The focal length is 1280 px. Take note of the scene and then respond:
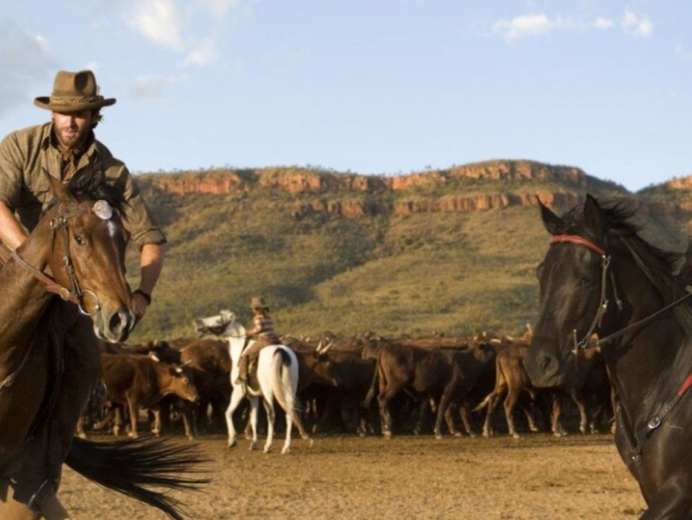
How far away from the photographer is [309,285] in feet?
255

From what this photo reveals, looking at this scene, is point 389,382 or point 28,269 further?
point 389,382

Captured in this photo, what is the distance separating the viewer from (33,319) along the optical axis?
20.3 ft

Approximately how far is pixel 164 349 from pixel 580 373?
854 cm

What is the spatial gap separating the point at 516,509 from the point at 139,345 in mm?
17118

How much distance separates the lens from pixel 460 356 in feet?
87.2

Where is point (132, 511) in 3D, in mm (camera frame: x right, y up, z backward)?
(-2119, -2491, -12671)

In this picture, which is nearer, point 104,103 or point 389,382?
point 104,103

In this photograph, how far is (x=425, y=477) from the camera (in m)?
16.2

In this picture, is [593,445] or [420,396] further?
[420,396]

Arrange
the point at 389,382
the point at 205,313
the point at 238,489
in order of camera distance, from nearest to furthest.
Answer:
the point at 238,489 → the point at 389,382 → the point at 205,313

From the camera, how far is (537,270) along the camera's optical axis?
259 inches

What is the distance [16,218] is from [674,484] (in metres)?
3.63

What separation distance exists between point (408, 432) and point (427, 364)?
184 centimetres

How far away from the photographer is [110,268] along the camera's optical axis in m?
5.62

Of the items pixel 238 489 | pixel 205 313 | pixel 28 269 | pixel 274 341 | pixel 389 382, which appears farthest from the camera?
pixel 205 313

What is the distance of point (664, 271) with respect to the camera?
6.84 m

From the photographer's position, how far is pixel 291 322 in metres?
62.9

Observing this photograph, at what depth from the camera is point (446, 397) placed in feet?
84.8

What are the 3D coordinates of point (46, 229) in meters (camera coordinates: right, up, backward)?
(-1.41, 0.14, -6.02)

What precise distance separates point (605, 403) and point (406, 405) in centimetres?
439

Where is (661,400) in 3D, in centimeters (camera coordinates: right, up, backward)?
(163, -72, -663)

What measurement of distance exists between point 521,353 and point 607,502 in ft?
41.2
